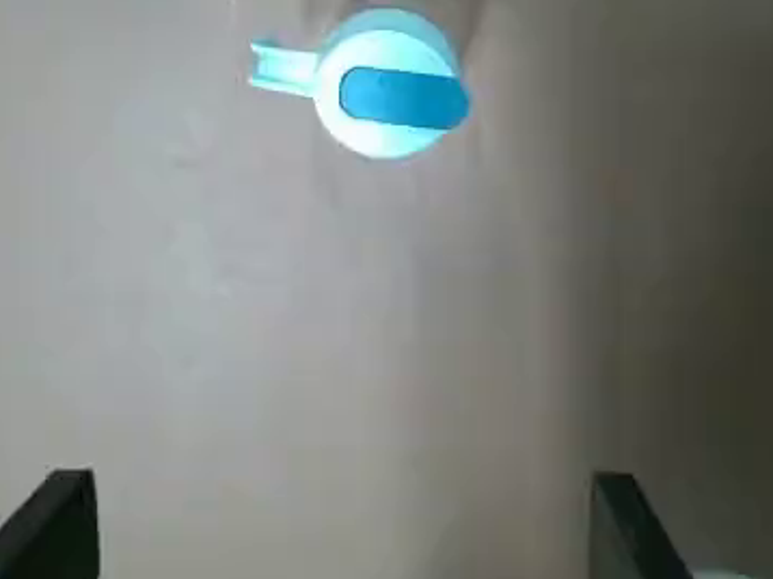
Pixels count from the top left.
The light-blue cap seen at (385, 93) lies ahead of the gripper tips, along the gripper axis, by 20.5 cm.
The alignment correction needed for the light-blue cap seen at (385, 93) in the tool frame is 0.1 cm right and 7.6 cm up.
